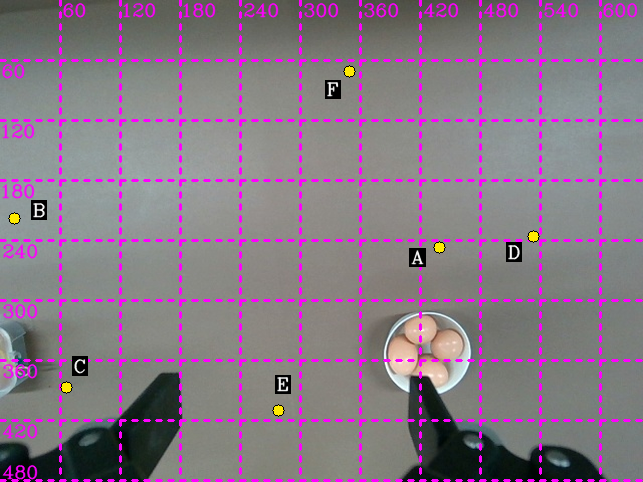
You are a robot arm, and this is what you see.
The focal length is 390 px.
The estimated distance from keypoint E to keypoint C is 32.3cm.
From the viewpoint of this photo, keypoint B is 55.6cm away.
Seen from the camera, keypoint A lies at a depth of 55.6cm.
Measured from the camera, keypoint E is 58.2cm away.
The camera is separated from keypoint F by 53.1cm.
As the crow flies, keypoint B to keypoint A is 61.3cm.
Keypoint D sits 55.3cm from the camera.
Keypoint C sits 58.2cm from the camera.
